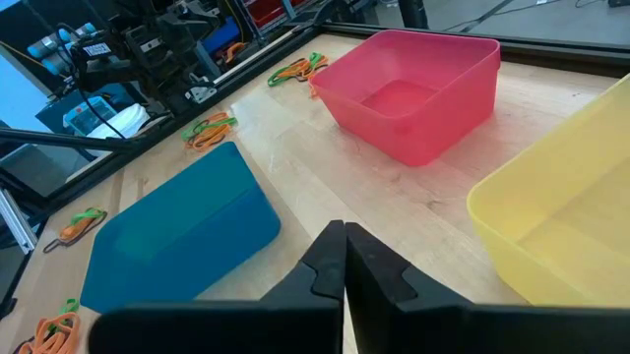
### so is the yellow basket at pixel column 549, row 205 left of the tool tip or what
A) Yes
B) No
B

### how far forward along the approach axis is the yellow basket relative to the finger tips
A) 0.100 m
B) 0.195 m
A

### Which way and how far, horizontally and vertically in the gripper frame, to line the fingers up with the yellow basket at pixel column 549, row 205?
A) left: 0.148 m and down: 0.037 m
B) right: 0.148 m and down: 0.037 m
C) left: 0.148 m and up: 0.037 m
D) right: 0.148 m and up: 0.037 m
B

